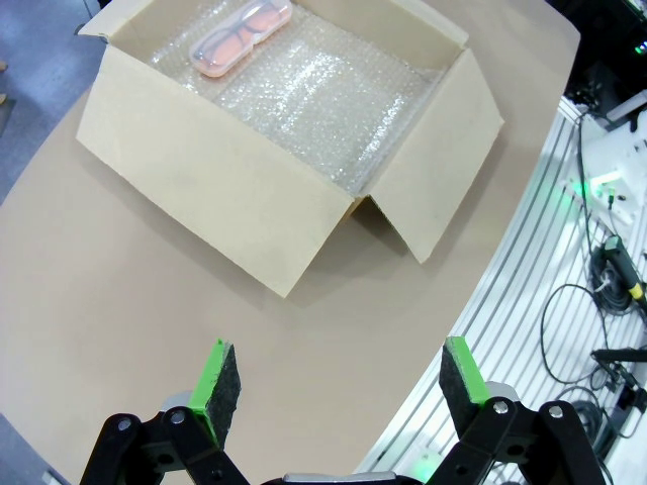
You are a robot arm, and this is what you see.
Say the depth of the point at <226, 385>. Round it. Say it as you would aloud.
twelve centimetres

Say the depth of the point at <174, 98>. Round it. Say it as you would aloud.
thirty-three centimetres

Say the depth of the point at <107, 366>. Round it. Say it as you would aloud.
thirty-seven centimetres

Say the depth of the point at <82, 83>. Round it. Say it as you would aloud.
one hundred thirty-five centimetres

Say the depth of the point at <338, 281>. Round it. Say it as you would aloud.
forty-two centimetres

